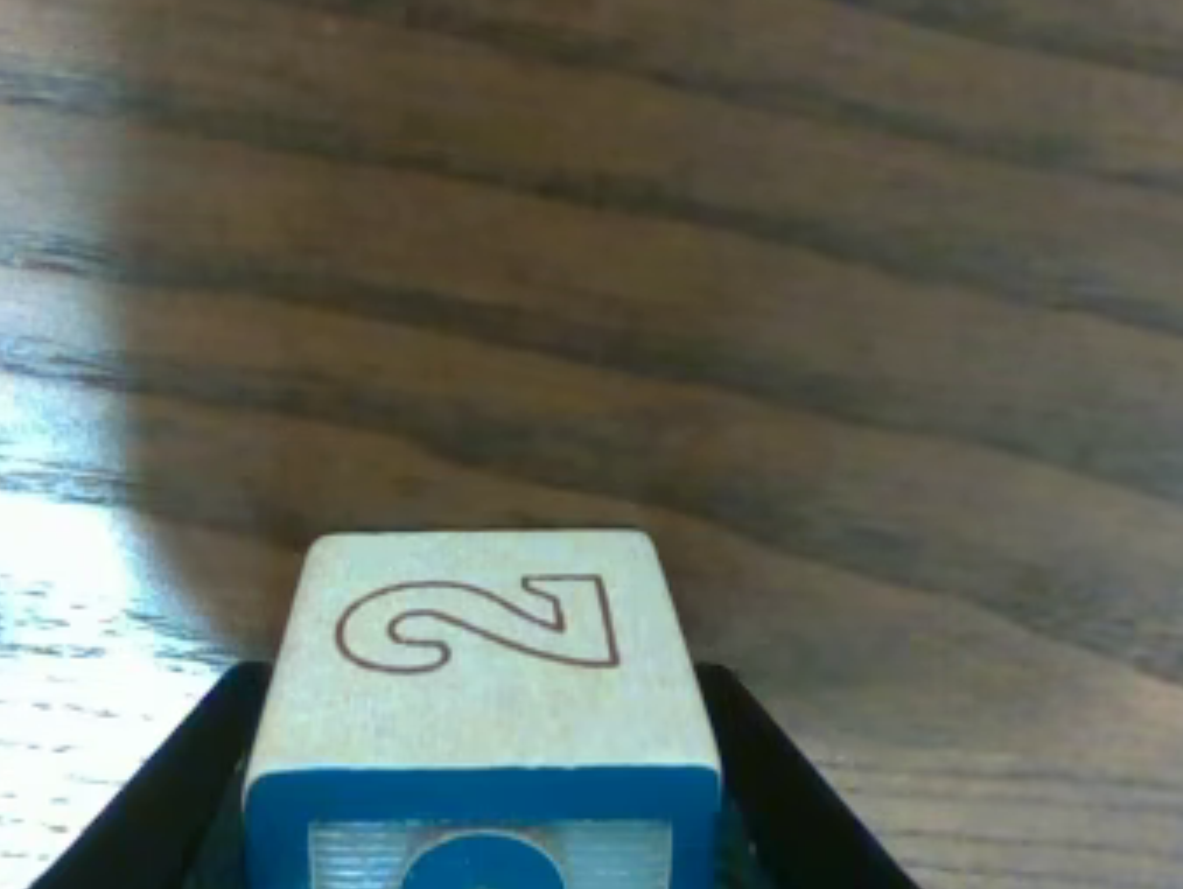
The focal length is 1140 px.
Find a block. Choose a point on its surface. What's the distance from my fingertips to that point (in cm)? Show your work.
Where the fingertips would meet: pixel (461, 726), depth ~ 9.5 cm
Block: pixel (481, 775), depth ~ 7.1 cm
Ahead = object depth - fingertip depth = 7.1 - 9.5 = -2.4 cm
Right of the fingertips ~ 0.1 cm
Down from the fingertips ~ -0.6 cm
Straight-line distance = sqrt(ahead**2 + right**2 + down**2) = sqrt((-2.4)**2 + 0.1**2 + (-0.6)**2) = 2.5 cm
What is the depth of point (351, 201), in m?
0.089
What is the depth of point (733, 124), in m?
0.088
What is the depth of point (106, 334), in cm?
9.2
